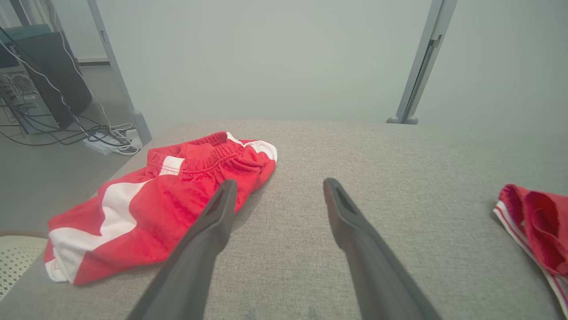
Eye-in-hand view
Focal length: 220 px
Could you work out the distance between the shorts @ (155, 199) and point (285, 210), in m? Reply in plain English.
A straight line from the shorts @ (155, 199) to point (285, 210) would be 0.131 meters long.

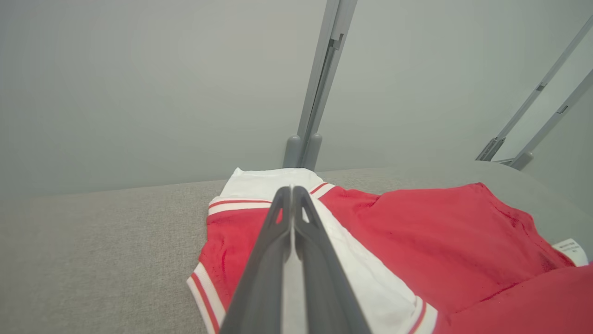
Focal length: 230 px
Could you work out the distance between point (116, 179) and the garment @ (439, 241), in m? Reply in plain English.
A straight line from point (116, 179) to the garment @ (439, 241) would be 0.658 meters long.

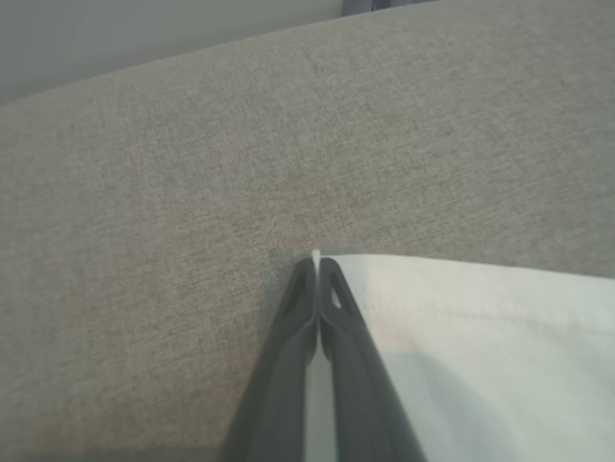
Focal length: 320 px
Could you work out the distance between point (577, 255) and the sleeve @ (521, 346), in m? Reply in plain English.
A straight line from point (577, 255) to the sleeve @ (521, 346) would be 0.041 meters long.

